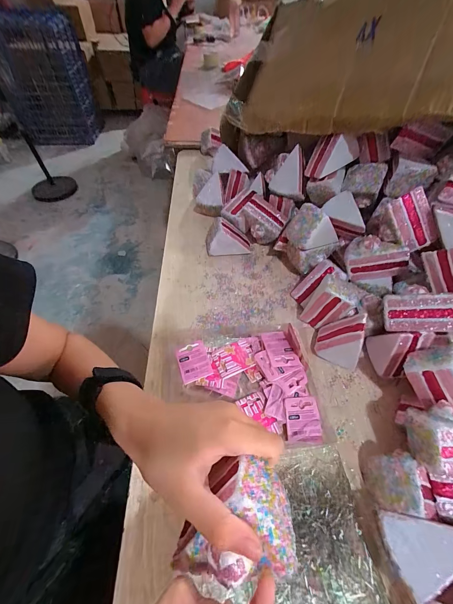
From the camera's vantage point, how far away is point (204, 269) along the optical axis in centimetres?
51.6

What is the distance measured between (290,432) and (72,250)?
1705mm

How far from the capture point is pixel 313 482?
0.312 meters

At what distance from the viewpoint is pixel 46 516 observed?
0.952 ft

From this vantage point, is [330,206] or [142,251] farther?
[142,251]

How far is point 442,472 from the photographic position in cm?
26.0

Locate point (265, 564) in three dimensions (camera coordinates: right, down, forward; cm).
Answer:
(2.5, 16.8, 16.8)

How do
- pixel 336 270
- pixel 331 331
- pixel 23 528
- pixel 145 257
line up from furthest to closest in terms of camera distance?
pixel 145 257
pixel 336 270
pixel 331 331
pixel 23 528

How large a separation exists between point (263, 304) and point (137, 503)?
1.078ft

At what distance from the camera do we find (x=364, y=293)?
425 millimetres

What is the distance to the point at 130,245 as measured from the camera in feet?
5.351

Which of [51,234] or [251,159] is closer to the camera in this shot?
[251,159]

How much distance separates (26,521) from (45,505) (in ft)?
0.061

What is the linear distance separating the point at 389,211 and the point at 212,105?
98.7 centimetres

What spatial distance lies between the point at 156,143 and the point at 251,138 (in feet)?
5.709

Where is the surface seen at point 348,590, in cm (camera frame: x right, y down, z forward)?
(12.3, 29.1, 26.5)

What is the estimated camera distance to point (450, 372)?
28.5 centimetres

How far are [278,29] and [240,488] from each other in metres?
0.740

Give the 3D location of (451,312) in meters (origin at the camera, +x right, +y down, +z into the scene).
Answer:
(0.284, 0.014, 0.332)

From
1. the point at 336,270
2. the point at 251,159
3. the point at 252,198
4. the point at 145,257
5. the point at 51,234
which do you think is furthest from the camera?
the point at 51,234

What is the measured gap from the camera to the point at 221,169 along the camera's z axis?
0.617 meters

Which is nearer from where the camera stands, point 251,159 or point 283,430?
point 283,430

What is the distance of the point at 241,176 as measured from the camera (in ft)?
1.838
